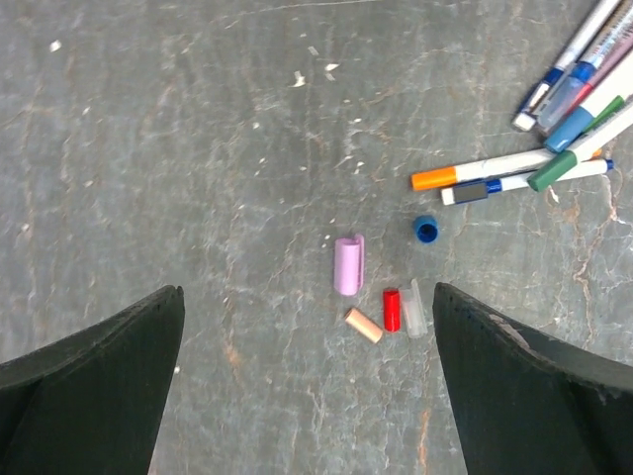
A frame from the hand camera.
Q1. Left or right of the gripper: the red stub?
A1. right

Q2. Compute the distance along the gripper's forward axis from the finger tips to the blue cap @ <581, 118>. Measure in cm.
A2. 14.8 centimeters

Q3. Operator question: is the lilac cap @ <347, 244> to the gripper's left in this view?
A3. no

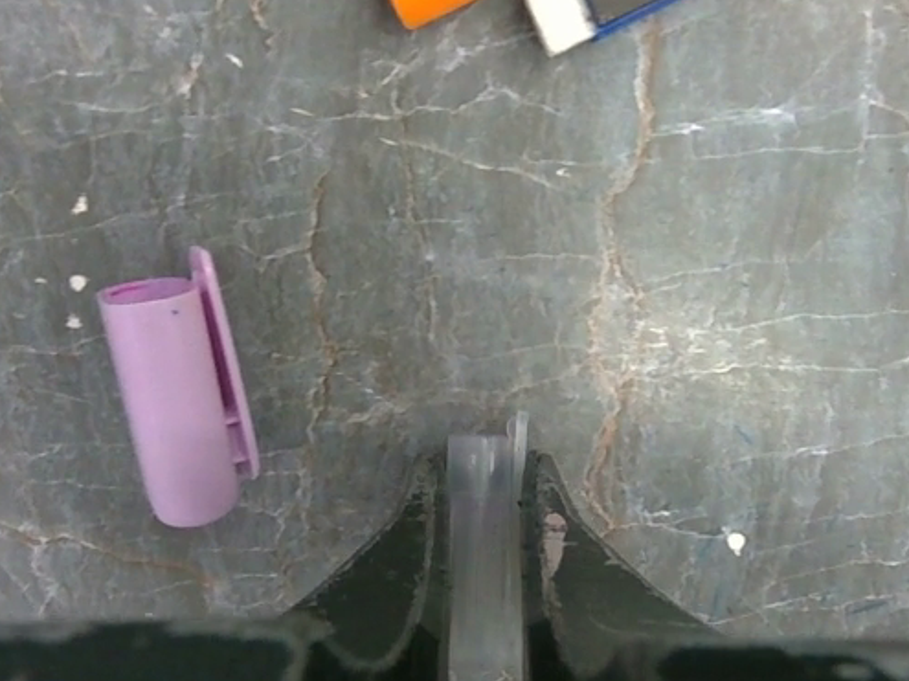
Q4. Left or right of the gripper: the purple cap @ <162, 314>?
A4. left

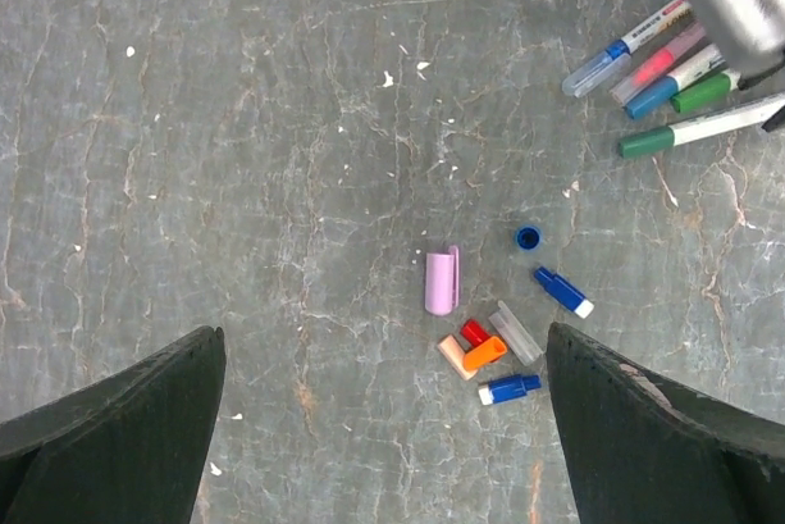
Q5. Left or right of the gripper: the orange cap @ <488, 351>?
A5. right

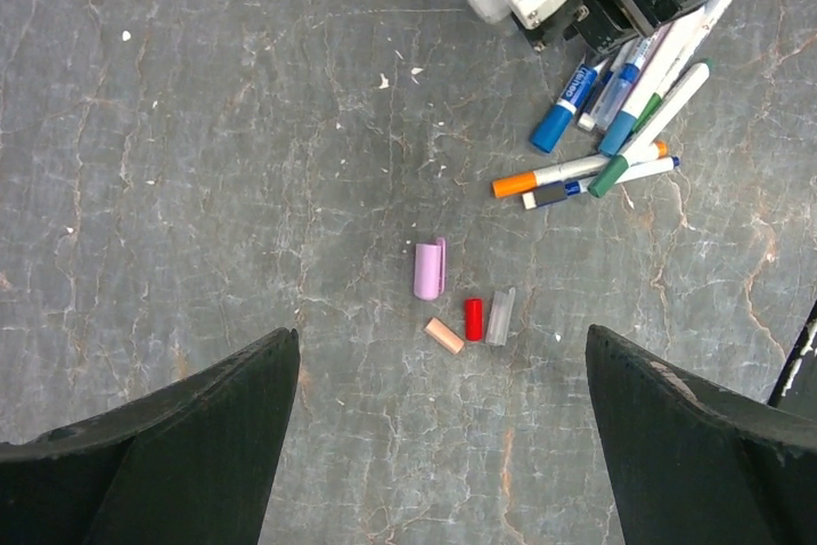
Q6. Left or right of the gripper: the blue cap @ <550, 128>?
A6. right

